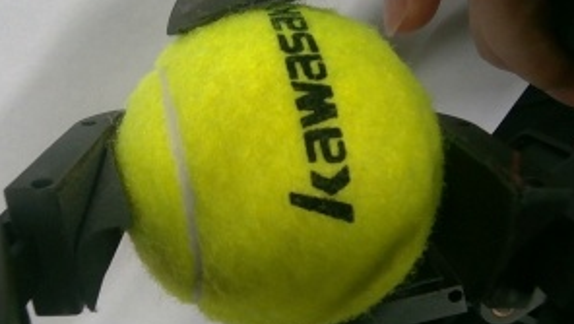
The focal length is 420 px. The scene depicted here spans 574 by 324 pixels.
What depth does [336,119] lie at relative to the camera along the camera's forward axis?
73 millimetres

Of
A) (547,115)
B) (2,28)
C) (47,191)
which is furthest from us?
(547,115)

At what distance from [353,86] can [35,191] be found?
0.058 meters

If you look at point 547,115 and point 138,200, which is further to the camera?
point 547,115

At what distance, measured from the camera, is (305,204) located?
0.070 m

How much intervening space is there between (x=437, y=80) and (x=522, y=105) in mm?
51

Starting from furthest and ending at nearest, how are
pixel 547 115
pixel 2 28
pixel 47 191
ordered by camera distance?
pixel 547 115, pixel 2 28, pixel 47 191

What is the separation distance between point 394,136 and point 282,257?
29 mm

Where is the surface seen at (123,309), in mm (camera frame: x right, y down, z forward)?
(-70, 63, 173)

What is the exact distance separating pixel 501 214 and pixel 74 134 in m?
0.088

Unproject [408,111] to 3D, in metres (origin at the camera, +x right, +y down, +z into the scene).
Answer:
(0.022, -0.009, 0.080)

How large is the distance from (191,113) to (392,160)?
3.6 cm

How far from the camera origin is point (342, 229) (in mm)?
71

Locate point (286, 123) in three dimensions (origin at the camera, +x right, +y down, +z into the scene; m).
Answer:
(0.000, -0.007, 0.072)

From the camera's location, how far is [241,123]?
7.2 centimetres

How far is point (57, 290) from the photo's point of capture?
7.4 cm

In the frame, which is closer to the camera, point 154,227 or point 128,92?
point 154,227

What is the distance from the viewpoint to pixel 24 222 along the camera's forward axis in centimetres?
6.9

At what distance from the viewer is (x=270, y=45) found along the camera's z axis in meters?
0.079

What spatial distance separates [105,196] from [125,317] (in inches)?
4.50

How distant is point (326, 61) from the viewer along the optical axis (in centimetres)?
7.9

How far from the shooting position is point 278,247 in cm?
7.1

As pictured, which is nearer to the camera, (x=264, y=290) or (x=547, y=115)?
(x=264, y=290)
